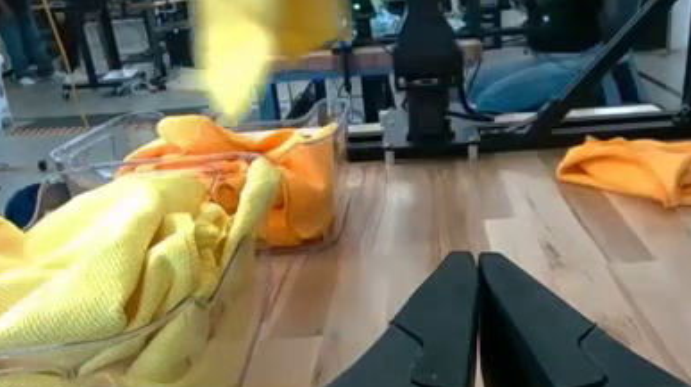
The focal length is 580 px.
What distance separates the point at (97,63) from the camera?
429 centimetres
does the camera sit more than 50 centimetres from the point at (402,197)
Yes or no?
yes
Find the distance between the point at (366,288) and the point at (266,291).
8 centimetres
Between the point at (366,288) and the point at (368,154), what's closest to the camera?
the point at (366,288)
